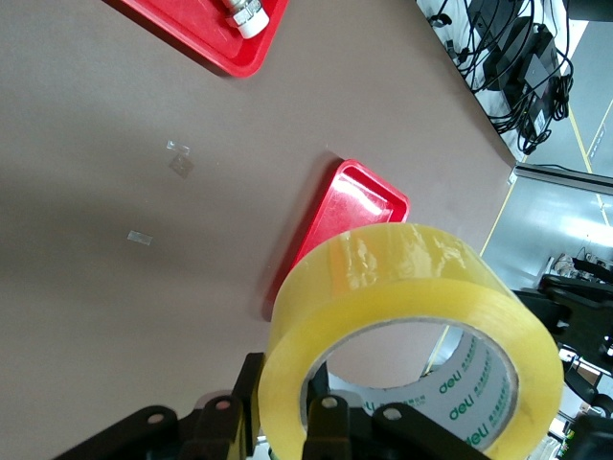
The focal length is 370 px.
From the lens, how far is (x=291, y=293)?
0.144 m

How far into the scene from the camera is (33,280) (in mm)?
439

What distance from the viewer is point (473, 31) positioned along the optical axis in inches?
31.39

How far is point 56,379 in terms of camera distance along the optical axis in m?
0.495

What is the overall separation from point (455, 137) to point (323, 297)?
92.2 cm

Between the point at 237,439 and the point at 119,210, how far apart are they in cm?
44.1

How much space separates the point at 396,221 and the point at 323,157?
277 millimetres

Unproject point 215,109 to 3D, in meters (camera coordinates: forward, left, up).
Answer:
(0.514, 0.130, 0.173)

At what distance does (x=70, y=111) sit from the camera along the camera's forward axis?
408 mm

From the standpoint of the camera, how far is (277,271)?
69.1 cm

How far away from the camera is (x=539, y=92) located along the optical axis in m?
0.956

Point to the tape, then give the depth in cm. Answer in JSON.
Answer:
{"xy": [411, 317], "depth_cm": 12.0}

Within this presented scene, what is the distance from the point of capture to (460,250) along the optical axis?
5.50 inches

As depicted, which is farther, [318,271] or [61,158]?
[61,158]

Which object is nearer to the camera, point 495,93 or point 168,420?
point 168,420

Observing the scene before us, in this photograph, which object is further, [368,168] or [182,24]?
[368,168]

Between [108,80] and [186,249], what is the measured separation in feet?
0.801

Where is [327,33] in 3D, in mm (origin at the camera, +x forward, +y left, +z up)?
(587, -28, 320)
